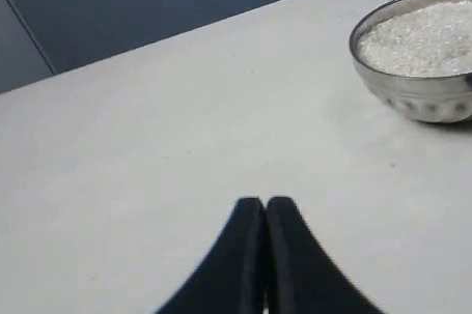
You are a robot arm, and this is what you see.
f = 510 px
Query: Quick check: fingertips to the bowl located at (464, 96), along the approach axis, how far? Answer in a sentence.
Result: I'd say 8.4 inches.
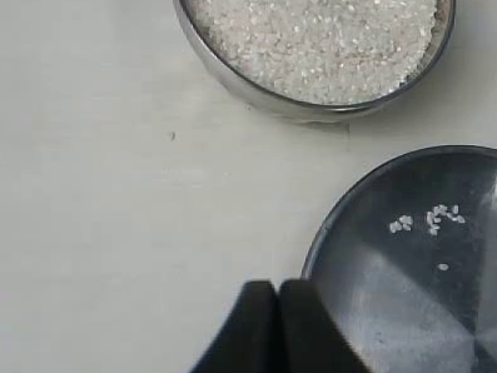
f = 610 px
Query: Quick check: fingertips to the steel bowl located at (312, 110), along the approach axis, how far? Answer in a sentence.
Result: I'd say 6.3 inches.
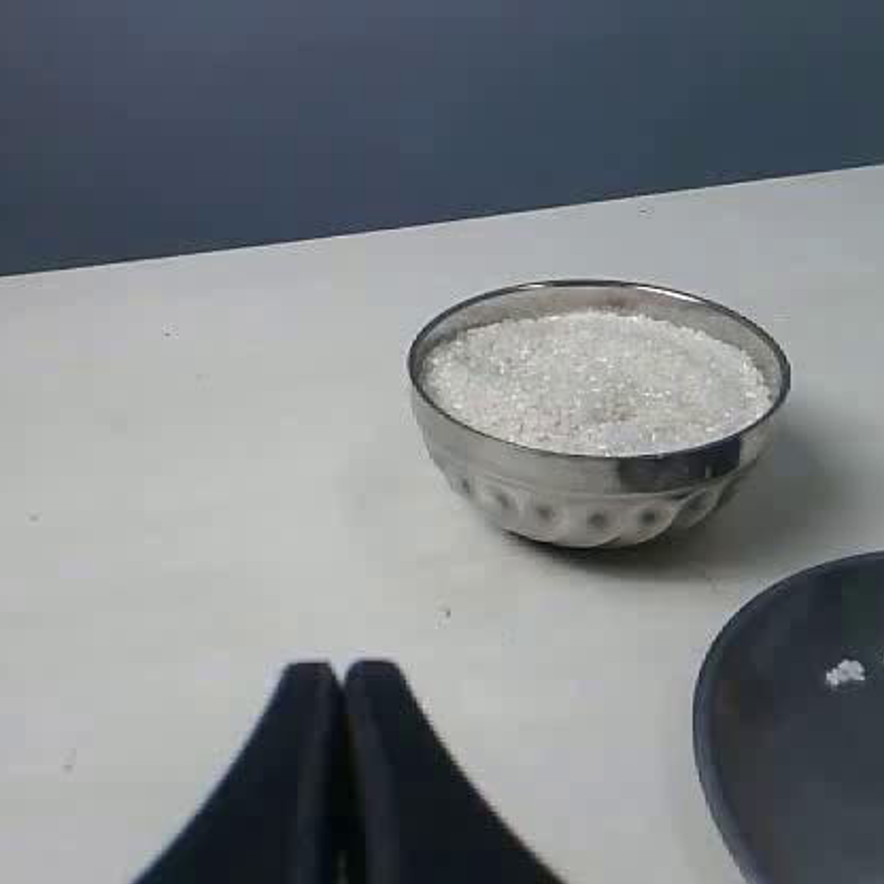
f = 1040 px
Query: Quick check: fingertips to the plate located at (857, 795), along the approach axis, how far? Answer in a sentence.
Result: I'd say 5.9 inches.
